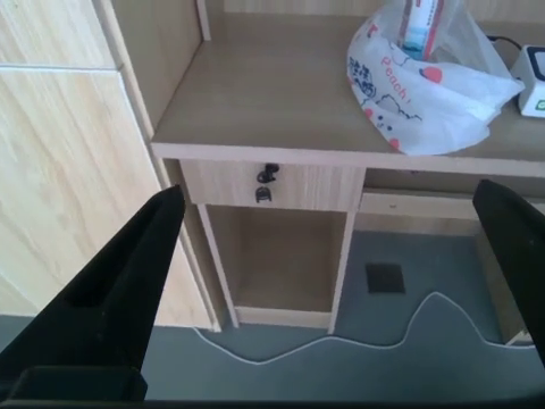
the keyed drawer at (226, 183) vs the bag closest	the bag
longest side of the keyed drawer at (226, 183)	11 inches
